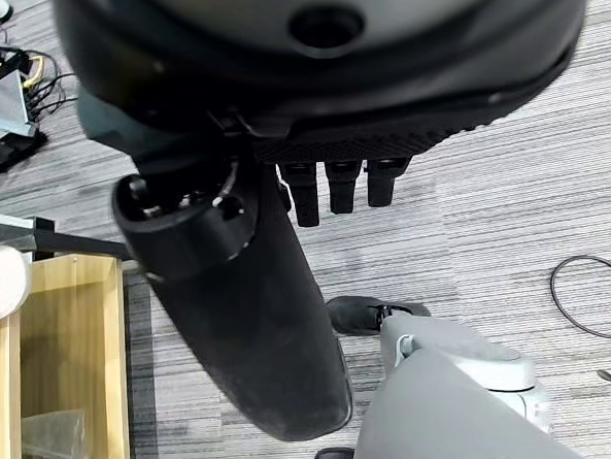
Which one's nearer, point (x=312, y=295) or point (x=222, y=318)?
Point (x=222, y=318).
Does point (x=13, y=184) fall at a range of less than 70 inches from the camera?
Yep.
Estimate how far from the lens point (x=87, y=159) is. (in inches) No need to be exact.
30 inches.
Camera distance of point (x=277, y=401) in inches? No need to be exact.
4 inches.
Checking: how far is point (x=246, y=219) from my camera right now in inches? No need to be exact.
3 inches.
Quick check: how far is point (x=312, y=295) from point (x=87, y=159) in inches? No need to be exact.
35 inches.
